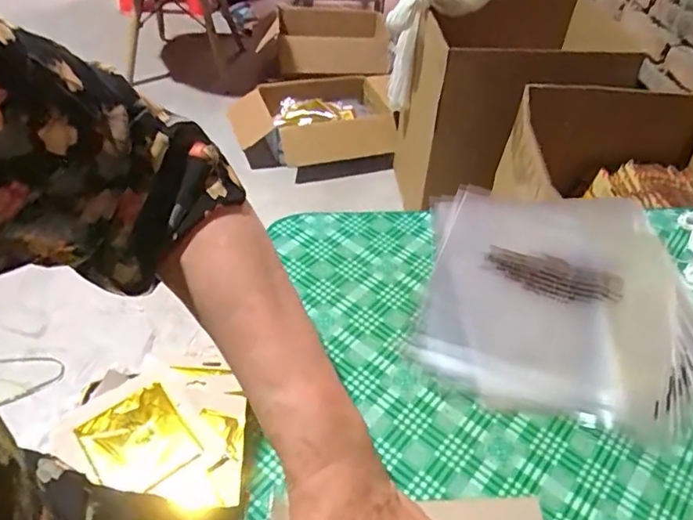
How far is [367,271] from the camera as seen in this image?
0.472m

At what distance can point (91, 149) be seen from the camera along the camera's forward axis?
11.62 inches

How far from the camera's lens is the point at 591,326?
427 mm

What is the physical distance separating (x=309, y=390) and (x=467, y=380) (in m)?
0.138

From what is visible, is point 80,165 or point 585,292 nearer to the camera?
point 80,165

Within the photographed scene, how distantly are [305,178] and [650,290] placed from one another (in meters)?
1.280

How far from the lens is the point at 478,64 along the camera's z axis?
1.101m

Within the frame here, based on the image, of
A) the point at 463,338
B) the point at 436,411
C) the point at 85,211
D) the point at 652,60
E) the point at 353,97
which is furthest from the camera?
the point at 353,97

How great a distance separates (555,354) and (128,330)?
3.566ft

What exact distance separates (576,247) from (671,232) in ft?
0.350

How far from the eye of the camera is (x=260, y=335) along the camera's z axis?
0.321 metres

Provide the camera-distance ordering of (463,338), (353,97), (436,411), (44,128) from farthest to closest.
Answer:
(353,97)
(463,338)
(436,411)
(44,128)

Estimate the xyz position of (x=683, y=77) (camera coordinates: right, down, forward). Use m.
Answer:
(0.730, -0.395, 1.134)

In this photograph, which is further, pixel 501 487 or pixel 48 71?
pixel 501 487

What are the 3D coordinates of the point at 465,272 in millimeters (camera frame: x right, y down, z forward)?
(105, 11, 473)

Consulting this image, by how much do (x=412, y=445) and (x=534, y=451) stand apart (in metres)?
0.083

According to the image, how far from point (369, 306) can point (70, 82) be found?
0.257 metres

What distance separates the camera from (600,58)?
115.6 centimetres

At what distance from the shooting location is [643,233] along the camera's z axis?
1.626 ft

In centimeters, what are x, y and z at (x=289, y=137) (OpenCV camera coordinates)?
(-17.4, -37.9, 170.0)

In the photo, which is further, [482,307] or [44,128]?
[482,307]

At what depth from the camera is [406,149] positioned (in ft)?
5.286

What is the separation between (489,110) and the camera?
120.5cm
